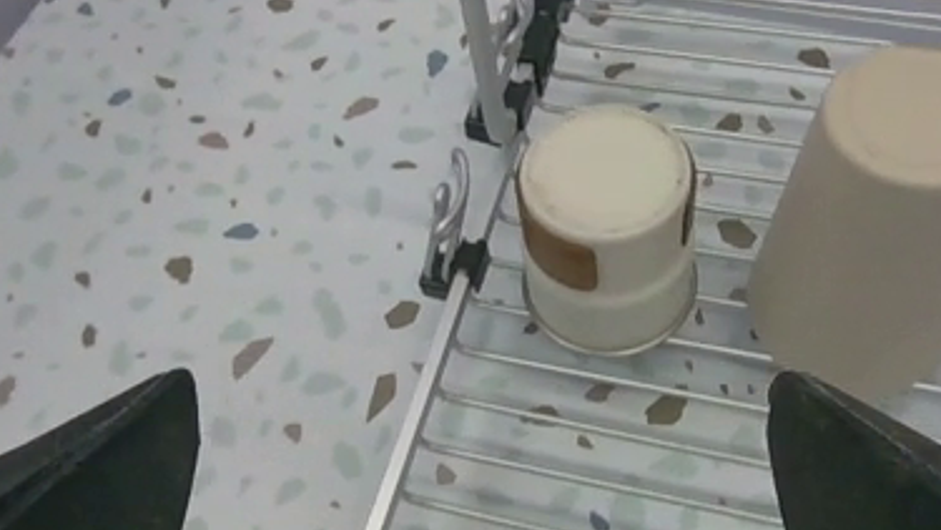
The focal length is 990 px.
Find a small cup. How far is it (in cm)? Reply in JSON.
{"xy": [606, 187], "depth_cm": 36.7}
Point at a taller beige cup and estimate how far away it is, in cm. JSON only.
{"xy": [866, 262], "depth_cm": 33.4}
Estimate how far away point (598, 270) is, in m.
0.376
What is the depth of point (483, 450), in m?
0.458
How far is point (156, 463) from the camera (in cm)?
13.2
